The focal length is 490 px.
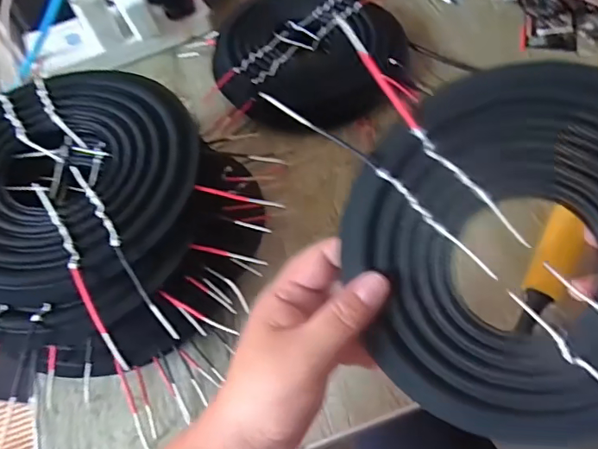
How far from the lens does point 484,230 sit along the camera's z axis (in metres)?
0.400

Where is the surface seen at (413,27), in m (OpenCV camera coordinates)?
(0.138, -0.233, 0.566)

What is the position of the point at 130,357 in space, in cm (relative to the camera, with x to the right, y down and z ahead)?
(-11.5, 9.5, 36.5)

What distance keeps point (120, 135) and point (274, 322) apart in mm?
192

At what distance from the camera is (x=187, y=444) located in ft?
0.800

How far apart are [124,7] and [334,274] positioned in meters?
0.416

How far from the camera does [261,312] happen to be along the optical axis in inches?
10.08

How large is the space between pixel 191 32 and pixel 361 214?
0.450 meters

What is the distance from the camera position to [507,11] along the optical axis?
1.871 ft

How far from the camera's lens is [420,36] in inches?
21.88

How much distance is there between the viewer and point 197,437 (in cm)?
24.4

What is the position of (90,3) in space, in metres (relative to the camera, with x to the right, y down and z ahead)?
(-0.203, -0.221, 0.533)

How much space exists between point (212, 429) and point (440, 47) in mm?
478

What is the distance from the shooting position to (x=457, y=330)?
23.4 centimetres

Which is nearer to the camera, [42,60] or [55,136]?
[55,136]

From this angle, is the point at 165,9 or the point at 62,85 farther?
the point at 165,9

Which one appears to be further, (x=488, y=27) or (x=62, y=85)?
(x=488, y=27)

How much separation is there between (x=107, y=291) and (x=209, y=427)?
116mm

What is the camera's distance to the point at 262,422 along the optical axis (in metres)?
0.234

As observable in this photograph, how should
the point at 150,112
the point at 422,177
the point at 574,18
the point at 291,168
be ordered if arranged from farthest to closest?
the point at 574,18
the point at 291,168
the point at 150,112
the point at 422,177

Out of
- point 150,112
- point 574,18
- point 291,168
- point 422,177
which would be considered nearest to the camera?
point 422,177

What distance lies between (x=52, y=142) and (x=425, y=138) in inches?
10.89

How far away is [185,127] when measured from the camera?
1.177ft
